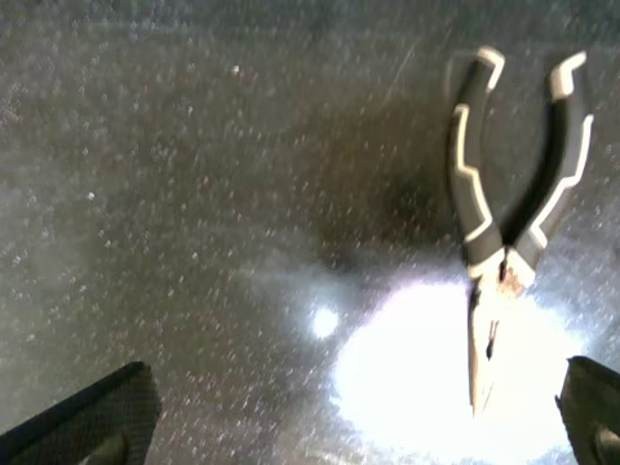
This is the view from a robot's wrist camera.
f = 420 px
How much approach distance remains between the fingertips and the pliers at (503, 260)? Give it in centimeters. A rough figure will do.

10 cm

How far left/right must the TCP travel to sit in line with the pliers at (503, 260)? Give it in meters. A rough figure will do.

0.07 m right

